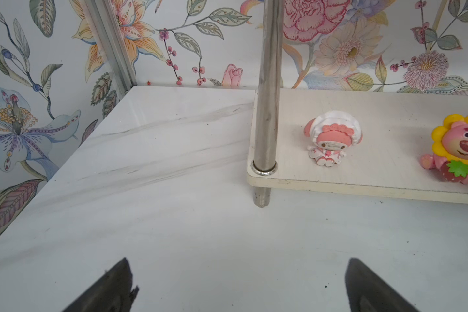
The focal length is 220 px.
Q1. To crop the whitish round-headed toy @ <333, 138> out of this picture while leaving the yellow-flower-maned toy @ <466, 147> in, which edge, right or left, should the crop come from?
A1. left

Q2. If the image's left-right axis were kept as is, which side of the whitish round-headed toy @ <333, 138> would the yellow-flower-maned toy @ <466, 147> be on: left or right?
A2. right

